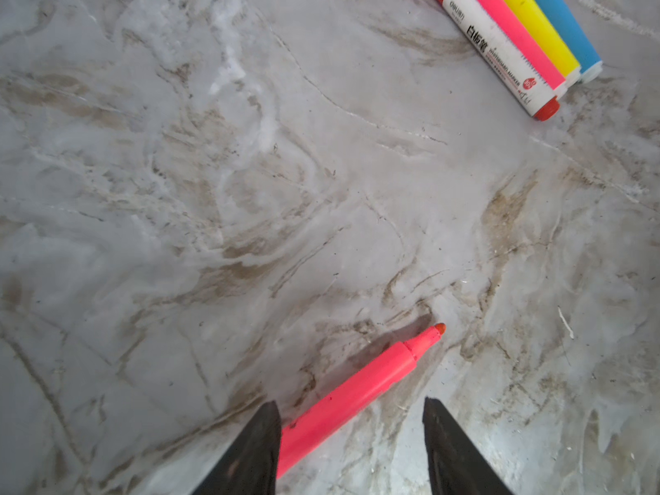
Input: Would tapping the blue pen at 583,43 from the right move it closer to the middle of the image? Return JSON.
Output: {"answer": "yes"}
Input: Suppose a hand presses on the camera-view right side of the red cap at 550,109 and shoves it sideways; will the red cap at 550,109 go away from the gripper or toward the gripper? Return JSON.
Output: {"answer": "toward the gripper"}
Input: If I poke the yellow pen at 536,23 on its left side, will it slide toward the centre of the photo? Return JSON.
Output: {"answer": "no"}
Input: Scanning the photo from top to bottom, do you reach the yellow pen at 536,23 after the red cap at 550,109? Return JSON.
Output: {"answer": "no"}
